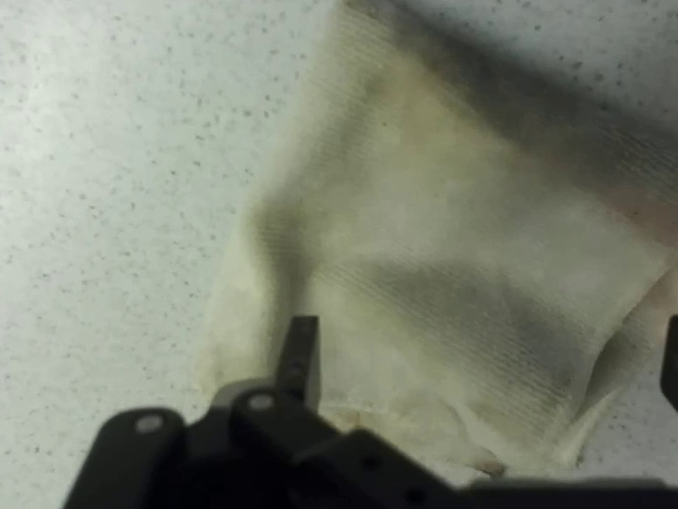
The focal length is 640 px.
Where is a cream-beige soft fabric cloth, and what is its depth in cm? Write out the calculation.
Position in the image: (492, 233)
Edge pixels: (261, 180), (637, 367)
Apparent size = √((637 − 261)² + (367 − 180)²) = 420 px
Physical size ≈ 14.7 cm
Distance = focal length × physical size ÷ apparent size = 640 × 14.7 ÷ 420 = 22.4 cm
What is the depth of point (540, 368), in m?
0.218
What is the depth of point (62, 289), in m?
0.251
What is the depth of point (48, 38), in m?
0.208
